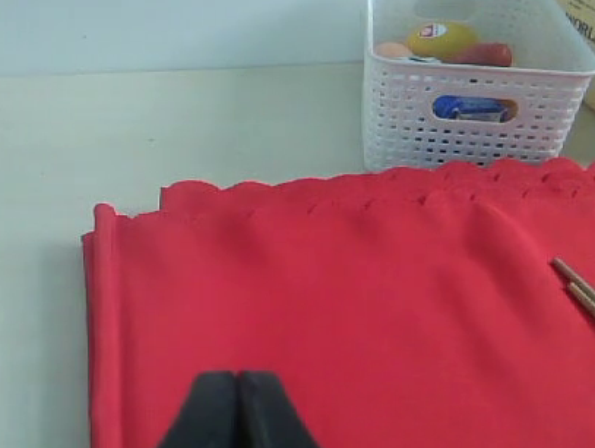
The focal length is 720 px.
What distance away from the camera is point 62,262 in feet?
1.37

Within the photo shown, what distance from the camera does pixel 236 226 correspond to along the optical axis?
43.6 cm

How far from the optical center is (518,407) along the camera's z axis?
343 millimetres

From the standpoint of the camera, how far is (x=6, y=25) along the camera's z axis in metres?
0.59

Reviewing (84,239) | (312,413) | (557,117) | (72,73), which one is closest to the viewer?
(312,413)

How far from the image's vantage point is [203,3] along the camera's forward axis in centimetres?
62.2

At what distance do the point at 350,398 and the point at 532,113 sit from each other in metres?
0.25

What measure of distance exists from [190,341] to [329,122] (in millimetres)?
277

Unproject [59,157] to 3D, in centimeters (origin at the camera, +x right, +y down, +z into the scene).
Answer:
(-17.4, -4.9, 51.5)

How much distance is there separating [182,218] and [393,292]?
135mm

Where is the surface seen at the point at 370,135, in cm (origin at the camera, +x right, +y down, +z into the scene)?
(5.1, -6.2, 51.1)

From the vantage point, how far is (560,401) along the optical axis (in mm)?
349

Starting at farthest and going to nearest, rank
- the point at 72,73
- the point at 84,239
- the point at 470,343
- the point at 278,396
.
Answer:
the point at 72,73, the point at 84,239, the point at 470,343, the point at 278,396

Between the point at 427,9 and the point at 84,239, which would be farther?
the point at 427,9

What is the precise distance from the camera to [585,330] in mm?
388

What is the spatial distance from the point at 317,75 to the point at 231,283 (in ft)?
1.03

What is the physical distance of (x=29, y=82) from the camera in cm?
61.3

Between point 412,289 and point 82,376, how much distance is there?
0.18 meters

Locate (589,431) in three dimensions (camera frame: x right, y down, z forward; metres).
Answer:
(0.130, 0.092, 0.336)

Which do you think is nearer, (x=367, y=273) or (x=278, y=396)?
(x=278, y=396)

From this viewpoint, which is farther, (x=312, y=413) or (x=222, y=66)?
(x=222, y=66)

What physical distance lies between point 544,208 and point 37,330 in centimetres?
32.2

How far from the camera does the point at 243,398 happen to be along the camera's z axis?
0.336 ft
